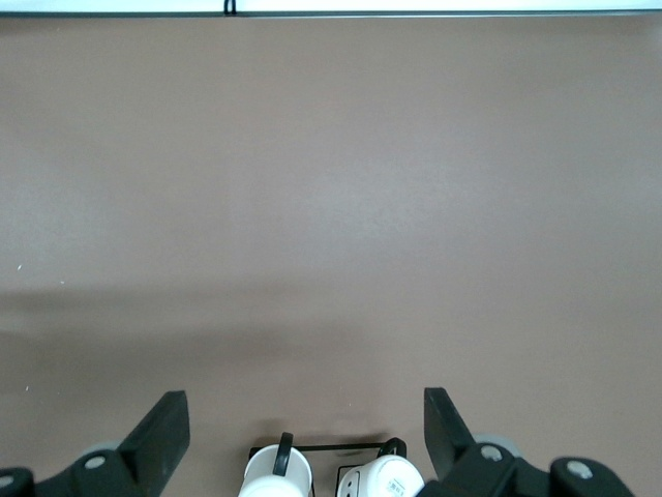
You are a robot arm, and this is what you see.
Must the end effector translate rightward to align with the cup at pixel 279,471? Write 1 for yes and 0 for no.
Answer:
0
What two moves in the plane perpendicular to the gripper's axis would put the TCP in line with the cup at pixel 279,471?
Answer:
left 5.4 cm / down 25.5 cm
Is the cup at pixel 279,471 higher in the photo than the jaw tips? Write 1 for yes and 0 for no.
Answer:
0
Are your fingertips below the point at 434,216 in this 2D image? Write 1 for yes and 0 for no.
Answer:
1
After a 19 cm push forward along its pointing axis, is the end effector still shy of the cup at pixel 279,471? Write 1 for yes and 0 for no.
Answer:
1
